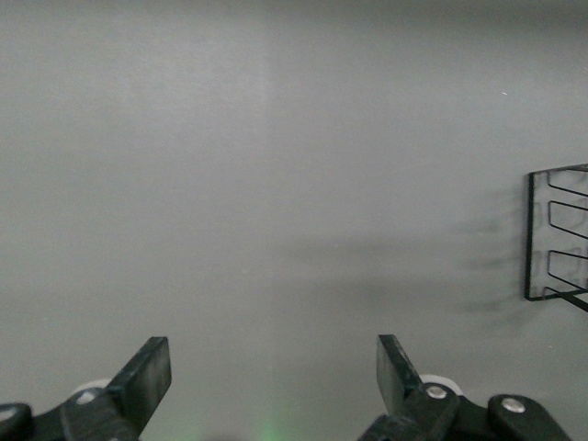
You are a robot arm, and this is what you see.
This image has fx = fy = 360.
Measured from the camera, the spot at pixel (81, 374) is 61 centimetres away.
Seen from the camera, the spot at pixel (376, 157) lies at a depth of 57 centimetres.
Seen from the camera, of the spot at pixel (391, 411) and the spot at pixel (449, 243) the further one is the spot at pixel (449, 243).
